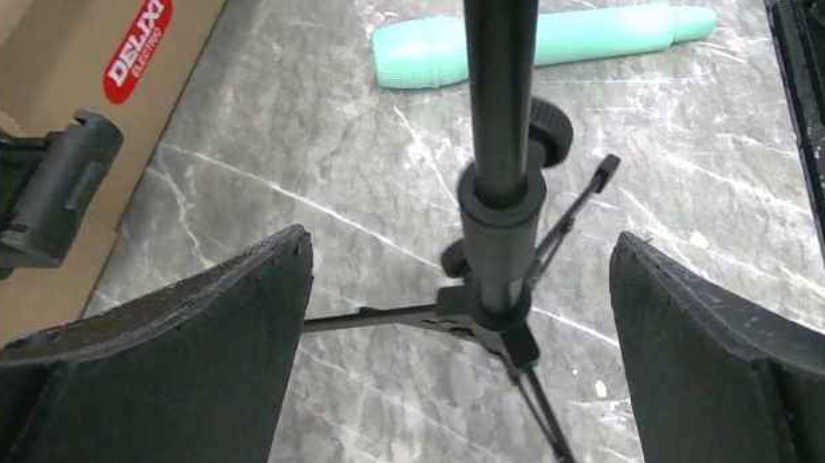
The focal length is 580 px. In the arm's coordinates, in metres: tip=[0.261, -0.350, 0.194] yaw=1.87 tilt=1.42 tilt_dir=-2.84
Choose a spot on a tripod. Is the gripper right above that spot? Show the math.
Tripod: at (496, 260)
Spot straight below the gripper: (461, 241)
Offset right in the picture ≈ 0.010 m
Offset up in the picture ≈ -0.006 m
Picture right, in the arm's axes = (cos(yaw), sin(yaw)) = (cos(1.87), sin(1.87)) = (-0.295, 0.956)
Picture up, in the arm's axes = (-sin(yaw), cos(yaw)) = (-0.956, -0.295)
Move = offset right · picture right + offset up · picture up = 0.010 · (-0.295, 0.956) + (-0.006) · (-0.956, -0.295) = (0.003, 0.011) m
Goal = tip + move = (0.261, -0.350) + (0.003, 0.011) = (0.264, -0.339) m
Length of the move = √(0.003² + 0.011²) = 0.011 m
Lined up (within 0.02 m)? 0.011 < 0.02, so yes
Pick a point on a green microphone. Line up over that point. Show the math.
Green microphone: at (417, 46)
Spot straight below the gripper: (461, 241)
Offset right in the picture ≈ -0.039 m
Offset up in the picture ≈ 0.192 m
Picture right, in the arm's axes = (cos(yaw), sin(yaw)) = (cos(1.87), sin(1.87)) = (-0.295, 0.956)
Picture up, in the arm's axes = (-sin(yaw), cos(yaw)) = (-0.956, -0.295)
Move = offset right · picture right + offset up · picture up = -0.039 · (-0.295, 0.956) + 0.192 · (-0.956, -0.295) = (-0.172, -0.094) m
Goal = tip + move = (0.261, -0.350) + (-0.172, -0.094) = (0.089, -0.444) m
Length of the move = √((-0.172)² + (-0.094)²) = 0.196 m
Lined up before the move (within 0.02 m)? 0.196 ≥ 0.02, so no
